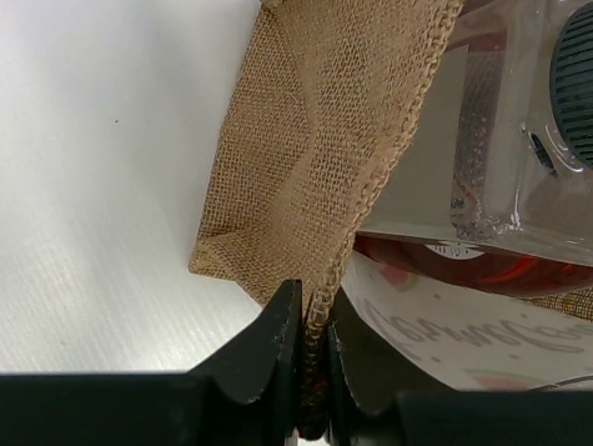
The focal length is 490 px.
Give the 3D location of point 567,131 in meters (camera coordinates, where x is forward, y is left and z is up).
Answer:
(0.093, -0.052, 0.018)

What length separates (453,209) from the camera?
10.8cm

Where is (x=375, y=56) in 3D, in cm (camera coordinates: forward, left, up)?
(13.6, -2.2, 4.6)

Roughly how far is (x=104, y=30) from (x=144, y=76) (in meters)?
0.025

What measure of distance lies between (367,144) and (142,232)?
0.131m

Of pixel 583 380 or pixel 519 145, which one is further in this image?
pixel 583 380

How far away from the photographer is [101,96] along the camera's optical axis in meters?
0.213

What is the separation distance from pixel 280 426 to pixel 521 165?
0.227 feet

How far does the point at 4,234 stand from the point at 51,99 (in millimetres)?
59

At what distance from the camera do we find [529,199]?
3.93 inches

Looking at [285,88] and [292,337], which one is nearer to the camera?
[292,337]

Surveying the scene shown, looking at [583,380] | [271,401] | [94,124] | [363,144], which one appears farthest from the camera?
[94,124]

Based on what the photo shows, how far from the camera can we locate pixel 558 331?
0.682ft

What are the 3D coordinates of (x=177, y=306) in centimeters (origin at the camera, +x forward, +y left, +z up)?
(22.9, 5.6, -3.9)

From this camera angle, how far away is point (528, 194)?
0.099 m

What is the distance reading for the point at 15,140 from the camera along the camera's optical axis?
0.202 meters

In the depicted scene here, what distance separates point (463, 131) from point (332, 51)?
7.6 cm

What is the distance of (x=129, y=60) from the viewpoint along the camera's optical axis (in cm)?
21.6

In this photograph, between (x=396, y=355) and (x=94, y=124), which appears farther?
(x=94, y=124)

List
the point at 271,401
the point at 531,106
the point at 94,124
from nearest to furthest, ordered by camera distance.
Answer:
1. the point at 271,401
2. the point at 531,106
3. the point at 94,124

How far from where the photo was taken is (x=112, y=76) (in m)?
0.214

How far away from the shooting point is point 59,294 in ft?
0.691

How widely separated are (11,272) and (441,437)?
0.215 metres
